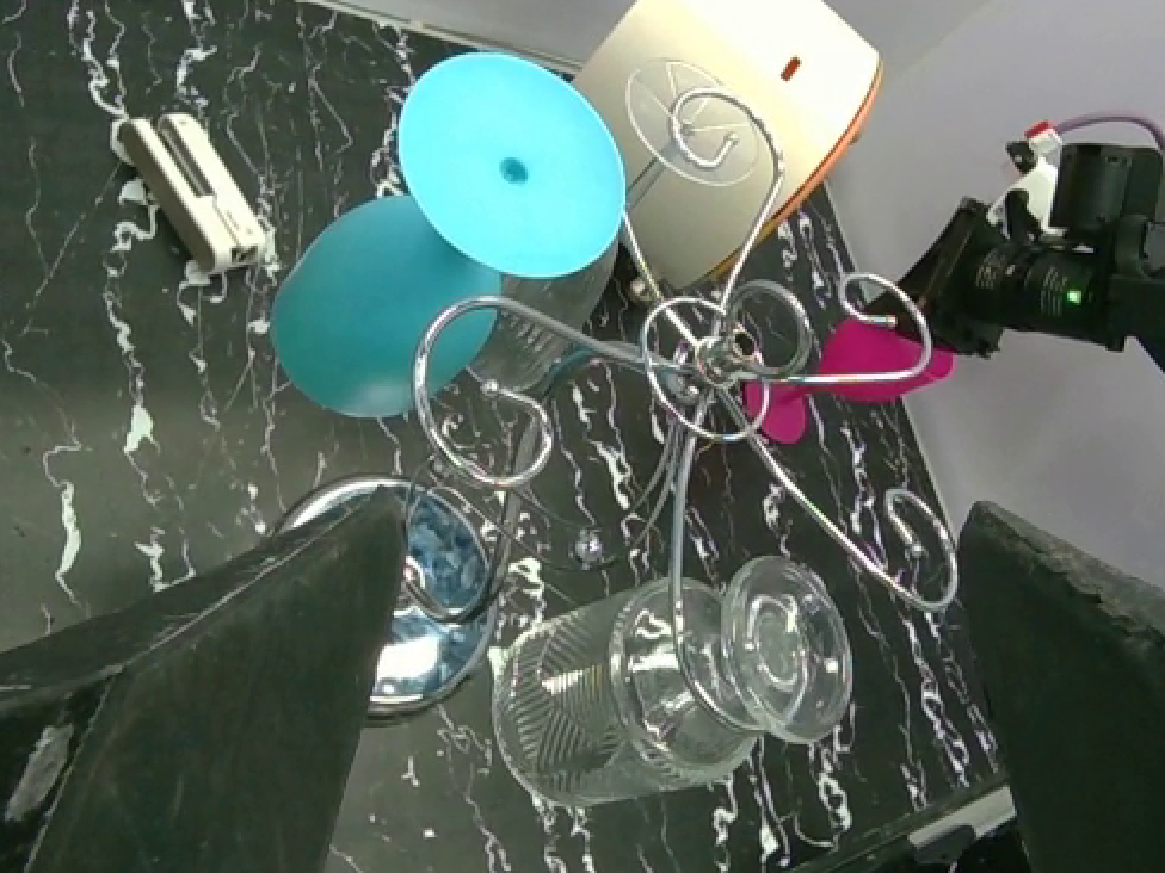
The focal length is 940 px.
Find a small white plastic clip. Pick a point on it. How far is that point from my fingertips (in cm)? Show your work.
Where the fingertips would meet: pixel (675, 512), depth ≈ 14.9 cm
Small white plastic clip: pixel (192, 184), depth ≈ 56.6 cm
Forward = object depth - fingertip depth = 56.6 - 14.9 = 41.7 cm
Right of the fingertips ≈ -30.0 cm
Down from the fingertips ≈ -14.6 cm
Straight-line distance = √(forward² + right² + down²) = √(41.7² + (-30.0)² + (-14.6)²) = 53.4 cm
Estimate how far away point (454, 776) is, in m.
0.541
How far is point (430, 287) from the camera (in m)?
0.347
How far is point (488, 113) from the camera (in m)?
0.290
